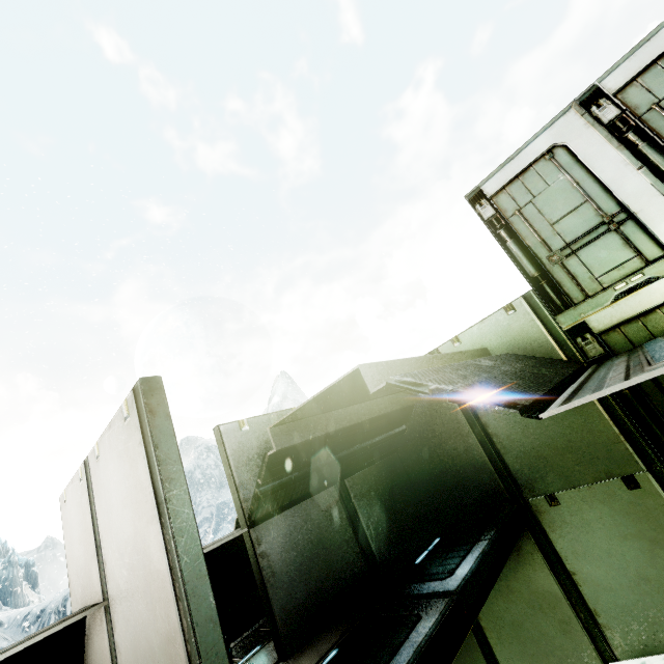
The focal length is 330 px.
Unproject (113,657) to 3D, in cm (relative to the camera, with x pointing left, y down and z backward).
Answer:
(189, 281, -287)

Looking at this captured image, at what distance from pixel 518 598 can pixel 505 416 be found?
2809mm

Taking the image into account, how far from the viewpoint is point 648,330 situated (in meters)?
4.18

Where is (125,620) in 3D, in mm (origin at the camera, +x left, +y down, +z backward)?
(1656, 2312, -2656)

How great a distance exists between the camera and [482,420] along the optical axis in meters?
5.50

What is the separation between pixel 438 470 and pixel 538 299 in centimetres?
339

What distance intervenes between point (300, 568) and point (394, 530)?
77.4 inches

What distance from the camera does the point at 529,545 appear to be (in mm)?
5062

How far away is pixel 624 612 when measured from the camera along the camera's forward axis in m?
4.34

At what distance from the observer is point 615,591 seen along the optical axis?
4.39m

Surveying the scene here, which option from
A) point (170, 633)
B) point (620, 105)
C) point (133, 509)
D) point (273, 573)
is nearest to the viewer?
point (170, 633)

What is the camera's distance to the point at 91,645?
3363 mm

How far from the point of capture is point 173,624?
204 centimetres

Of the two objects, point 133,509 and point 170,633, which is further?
point 133,509

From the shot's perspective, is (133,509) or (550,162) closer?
(133,509)

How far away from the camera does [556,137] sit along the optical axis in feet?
15.7

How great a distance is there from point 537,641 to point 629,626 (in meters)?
1.33

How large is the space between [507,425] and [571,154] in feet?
13.4

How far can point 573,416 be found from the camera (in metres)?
4.69

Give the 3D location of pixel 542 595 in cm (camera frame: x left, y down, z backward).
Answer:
(-314, 393, -496)

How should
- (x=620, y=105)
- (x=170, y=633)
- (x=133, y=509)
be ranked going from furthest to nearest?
(x=620, y=105) > (x=133, y=509) > (x=170, y=633)

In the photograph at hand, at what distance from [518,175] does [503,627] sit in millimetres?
7153

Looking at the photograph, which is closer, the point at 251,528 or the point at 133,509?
the point at 133,509
